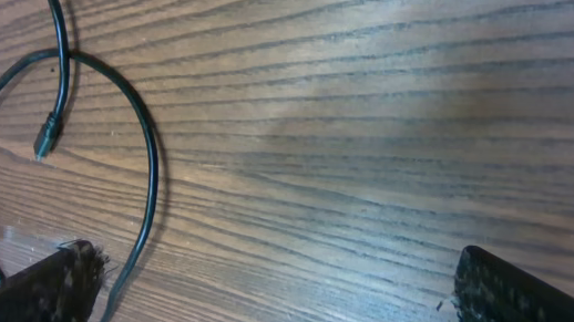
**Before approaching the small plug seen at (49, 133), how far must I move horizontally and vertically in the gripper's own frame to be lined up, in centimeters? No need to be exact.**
Move 14 cm to the left and 2 cm down.

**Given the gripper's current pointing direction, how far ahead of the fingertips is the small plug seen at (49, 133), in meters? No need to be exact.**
It's 0.12 m.

